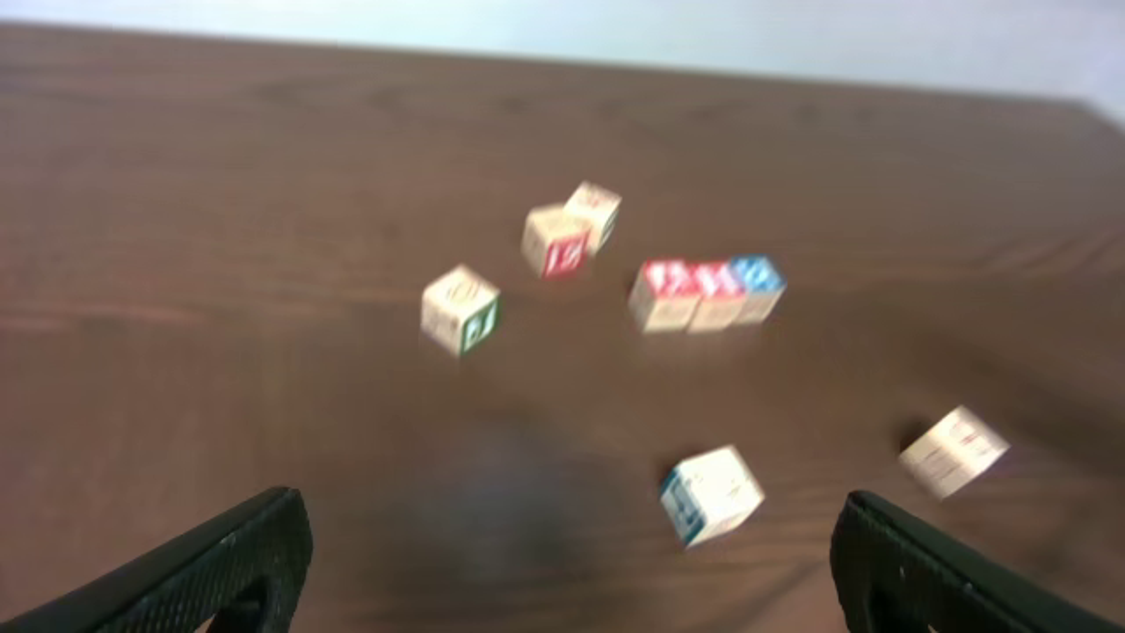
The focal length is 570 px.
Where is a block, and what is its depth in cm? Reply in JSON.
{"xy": [712, 494], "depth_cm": 25.4}
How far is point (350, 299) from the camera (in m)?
0.333
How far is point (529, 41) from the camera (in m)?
0.612
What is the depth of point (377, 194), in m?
0.402
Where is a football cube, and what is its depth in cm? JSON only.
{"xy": [665, 296], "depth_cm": 33.9}
